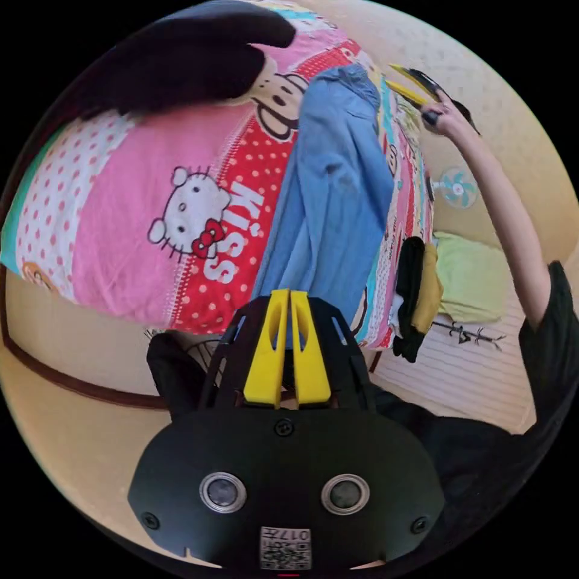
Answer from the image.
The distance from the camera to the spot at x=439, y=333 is one thousand nine hundred seventy-two millimetres.
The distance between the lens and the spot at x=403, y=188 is six hundred thirteen millimetres.
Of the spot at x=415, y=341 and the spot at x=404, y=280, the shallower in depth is the spot at x=404, y=280.
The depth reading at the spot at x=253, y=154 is one hundred seventy-eight millimetres.
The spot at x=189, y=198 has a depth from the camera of one hundred forty-three millimetres.
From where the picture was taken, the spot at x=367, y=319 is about four hundred seventy-six millimetres away.
